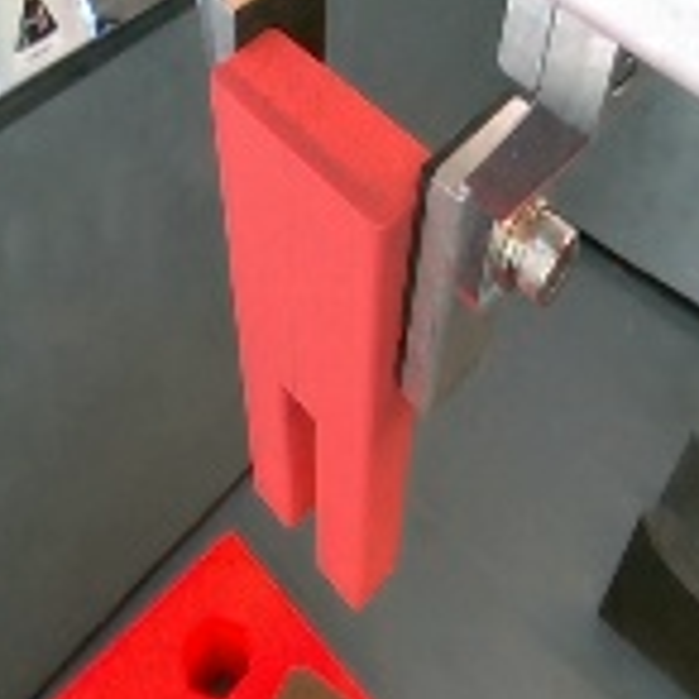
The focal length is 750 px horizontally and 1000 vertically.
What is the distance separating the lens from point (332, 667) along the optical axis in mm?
370

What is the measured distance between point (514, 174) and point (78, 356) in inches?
14.37

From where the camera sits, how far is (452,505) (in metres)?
0.488

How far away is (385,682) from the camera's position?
419 millimetres

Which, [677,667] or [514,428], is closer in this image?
[677,667]

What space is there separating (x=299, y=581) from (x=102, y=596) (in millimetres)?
117

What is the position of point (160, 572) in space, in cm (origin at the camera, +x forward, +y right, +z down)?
(45.0, -11.7, 10.3)

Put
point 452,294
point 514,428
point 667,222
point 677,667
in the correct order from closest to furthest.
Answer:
1. point 452,294
2. point 677,667
3. point 514,428
4. point 667,222

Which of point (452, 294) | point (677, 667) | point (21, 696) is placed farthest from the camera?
point (677, 667)

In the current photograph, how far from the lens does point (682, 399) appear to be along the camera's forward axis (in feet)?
1.793

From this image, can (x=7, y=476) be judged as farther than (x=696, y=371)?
No

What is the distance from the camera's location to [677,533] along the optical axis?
475 mm

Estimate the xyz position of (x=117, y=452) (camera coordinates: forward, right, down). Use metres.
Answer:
(0.436, -0.138, 0.046)

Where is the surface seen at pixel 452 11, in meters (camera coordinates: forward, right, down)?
(0.623, 0.081, -0.202)

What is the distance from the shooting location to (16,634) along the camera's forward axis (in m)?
0.395

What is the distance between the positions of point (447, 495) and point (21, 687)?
0.894 ft

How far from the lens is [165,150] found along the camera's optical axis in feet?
1.537

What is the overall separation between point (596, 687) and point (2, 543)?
0.338m

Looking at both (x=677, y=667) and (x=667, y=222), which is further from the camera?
(x=667, y=222)

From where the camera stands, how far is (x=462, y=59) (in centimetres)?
62.6

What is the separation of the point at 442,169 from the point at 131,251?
1.210 ft

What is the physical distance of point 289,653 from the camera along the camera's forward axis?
0.372 meters

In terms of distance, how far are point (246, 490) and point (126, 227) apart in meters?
0.146
